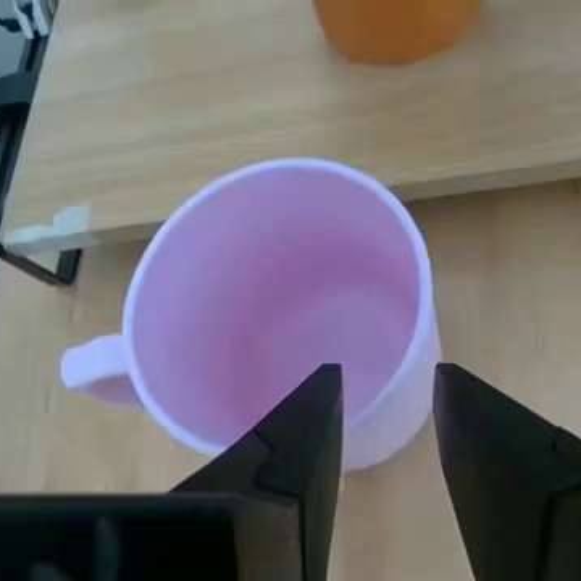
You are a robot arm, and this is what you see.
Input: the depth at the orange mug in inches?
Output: 8.1
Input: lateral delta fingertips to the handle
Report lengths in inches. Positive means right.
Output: -3.4
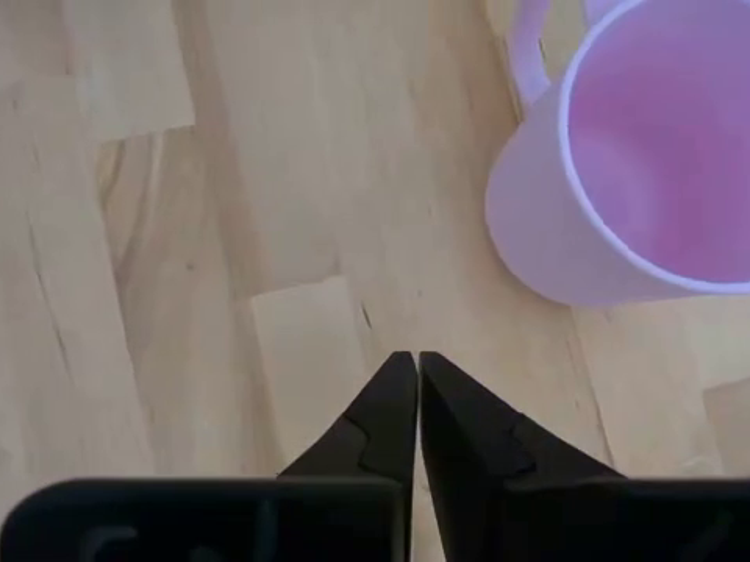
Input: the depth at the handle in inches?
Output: 8.7
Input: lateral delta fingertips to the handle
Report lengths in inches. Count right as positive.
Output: 2.3
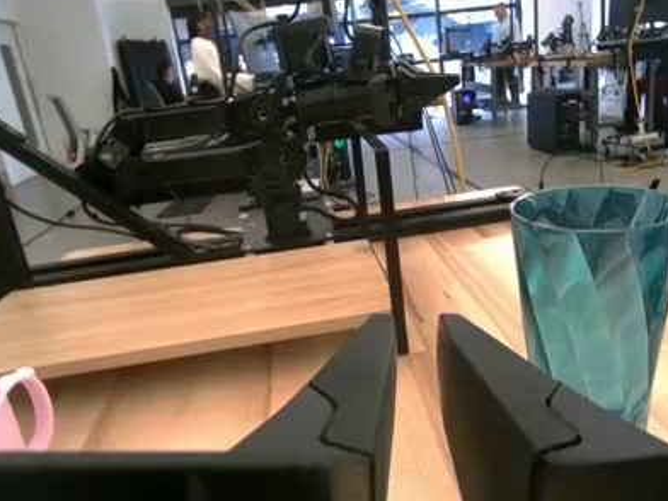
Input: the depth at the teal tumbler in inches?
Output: 9.4
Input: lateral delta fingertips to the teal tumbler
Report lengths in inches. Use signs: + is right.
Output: 3.8
